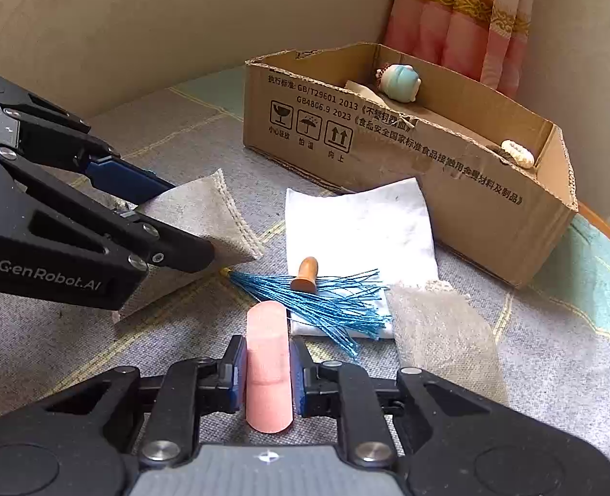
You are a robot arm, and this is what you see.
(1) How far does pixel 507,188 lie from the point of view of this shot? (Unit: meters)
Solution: Somewhere near 0.190 meters.
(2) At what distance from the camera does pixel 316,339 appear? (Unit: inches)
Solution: The camera is 7.0 inches from pixel 316,339.
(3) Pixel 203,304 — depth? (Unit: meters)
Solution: 0.181 meters from the camera.
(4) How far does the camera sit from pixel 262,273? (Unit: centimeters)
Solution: Its depth is about 20.3 centimeters.
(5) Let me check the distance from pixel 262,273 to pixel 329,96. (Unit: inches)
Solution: Close to 4.9 inches.
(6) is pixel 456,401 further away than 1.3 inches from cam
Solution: yes
